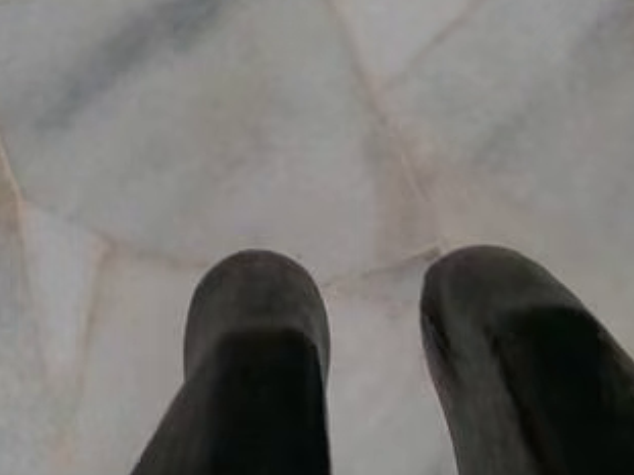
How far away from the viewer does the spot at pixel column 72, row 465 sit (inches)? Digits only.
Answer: 24.5
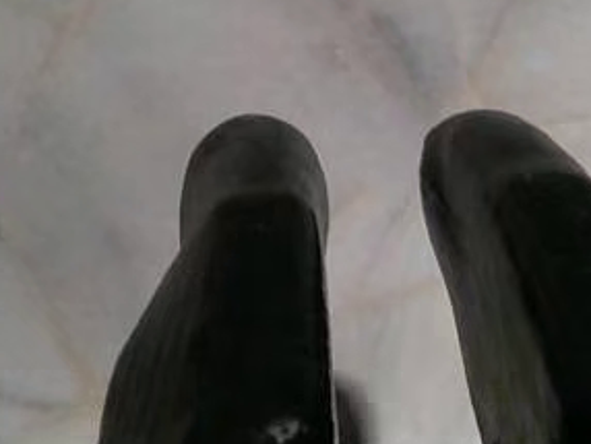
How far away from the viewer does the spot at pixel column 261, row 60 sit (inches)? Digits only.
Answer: 25.7
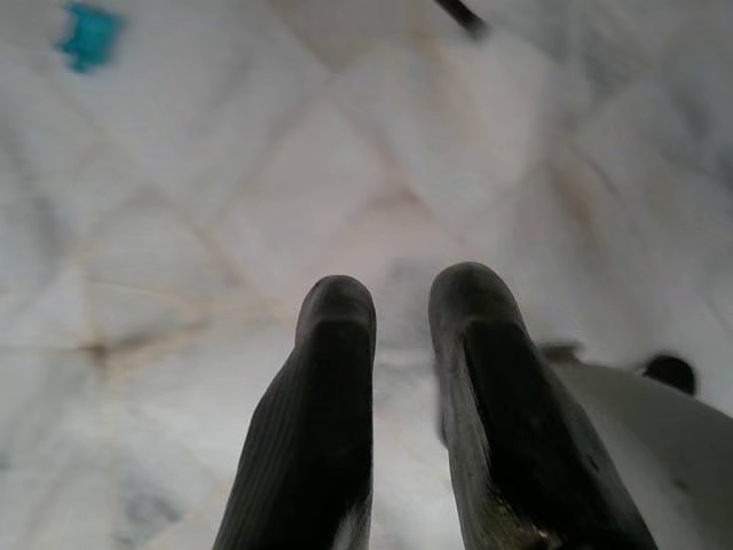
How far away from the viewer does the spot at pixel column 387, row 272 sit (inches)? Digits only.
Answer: 25.1
